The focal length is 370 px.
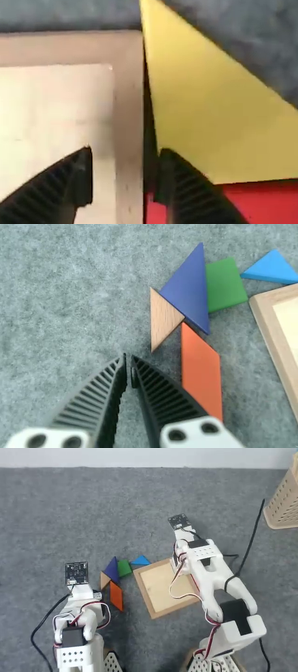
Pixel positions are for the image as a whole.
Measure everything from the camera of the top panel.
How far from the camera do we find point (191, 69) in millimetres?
124

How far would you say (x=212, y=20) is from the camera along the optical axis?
12.2cm

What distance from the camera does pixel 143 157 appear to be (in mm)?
138

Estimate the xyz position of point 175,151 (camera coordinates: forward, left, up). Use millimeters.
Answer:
(131, -9, -14)

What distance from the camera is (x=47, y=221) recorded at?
0.093 metres

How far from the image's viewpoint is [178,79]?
12.4 centimetres

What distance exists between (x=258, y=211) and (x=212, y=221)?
53 millimetres

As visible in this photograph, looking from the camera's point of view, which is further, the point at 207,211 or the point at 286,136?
the point at 286,136

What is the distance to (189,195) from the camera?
10.6 centimetres

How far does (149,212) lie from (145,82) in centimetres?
4.9

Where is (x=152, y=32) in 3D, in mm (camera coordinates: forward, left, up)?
(118, -1, 26)

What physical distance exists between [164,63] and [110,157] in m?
0.040

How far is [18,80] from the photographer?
122 millimetres

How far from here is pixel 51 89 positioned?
12.4cm

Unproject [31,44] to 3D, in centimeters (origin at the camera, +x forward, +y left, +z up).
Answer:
(11.4, 3.8, 2.2)

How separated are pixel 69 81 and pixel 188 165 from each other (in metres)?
0.048

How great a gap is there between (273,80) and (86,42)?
6.5cm

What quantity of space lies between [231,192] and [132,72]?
0.190 ft

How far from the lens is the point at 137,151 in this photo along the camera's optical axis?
13.0 centimetres

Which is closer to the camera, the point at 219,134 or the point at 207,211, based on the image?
the point at 207,211
